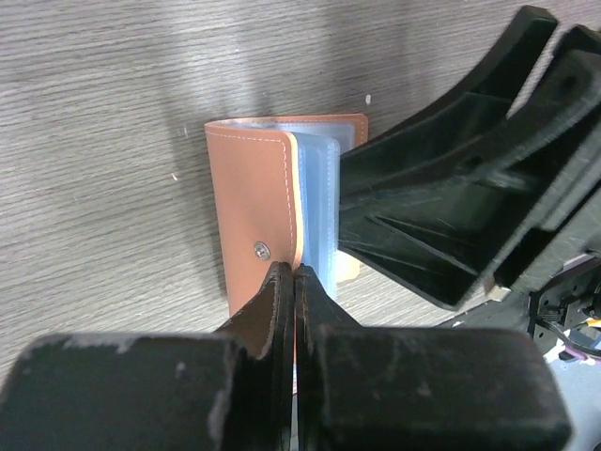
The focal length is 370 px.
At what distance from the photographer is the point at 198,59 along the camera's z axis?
0.546ft

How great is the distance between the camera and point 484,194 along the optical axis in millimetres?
135

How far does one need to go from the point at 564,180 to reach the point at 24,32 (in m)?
0.197

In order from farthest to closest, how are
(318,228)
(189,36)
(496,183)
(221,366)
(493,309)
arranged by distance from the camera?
(493,309), (189,36), (318,228), (496,183), (221,366)

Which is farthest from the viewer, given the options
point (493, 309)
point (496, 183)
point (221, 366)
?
point (493, 309)

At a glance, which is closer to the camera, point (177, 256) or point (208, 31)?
point (208, 31)

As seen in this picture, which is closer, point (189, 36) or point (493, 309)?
point (189, 36)

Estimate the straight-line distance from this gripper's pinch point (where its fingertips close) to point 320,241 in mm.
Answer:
18

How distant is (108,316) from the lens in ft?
0.625

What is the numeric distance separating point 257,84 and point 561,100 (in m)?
0.128

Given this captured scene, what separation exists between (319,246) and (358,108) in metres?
0.101

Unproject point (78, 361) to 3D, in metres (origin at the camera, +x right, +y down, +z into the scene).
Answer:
(-0.020, 0.012, 0.032)

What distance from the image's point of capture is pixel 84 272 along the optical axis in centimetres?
17.8

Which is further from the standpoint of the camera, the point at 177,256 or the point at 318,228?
the point at 177,256

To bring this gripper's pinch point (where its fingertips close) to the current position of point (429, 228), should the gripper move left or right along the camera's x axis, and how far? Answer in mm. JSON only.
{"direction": "right", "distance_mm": 56}

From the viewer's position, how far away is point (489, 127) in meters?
0.161

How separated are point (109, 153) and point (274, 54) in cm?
9.1

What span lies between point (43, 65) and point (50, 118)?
0.81 inches

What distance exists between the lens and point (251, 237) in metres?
0.160

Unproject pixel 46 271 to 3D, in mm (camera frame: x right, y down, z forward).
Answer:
(-120, 20, 171)

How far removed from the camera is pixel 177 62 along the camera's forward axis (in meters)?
0.164

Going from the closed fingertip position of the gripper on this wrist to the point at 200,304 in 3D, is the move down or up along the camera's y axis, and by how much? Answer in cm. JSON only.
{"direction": "down", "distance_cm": 2.6}

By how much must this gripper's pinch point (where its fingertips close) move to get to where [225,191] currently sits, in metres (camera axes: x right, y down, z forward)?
(-0.031, -0.035, 0.018)

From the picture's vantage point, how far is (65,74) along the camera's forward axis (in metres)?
0.149

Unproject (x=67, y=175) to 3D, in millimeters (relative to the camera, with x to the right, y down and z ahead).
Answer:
(-104, -23, 161)

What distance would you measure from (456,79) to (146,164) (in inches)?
7.41

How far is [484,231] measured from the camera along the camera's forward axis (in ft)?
0.470
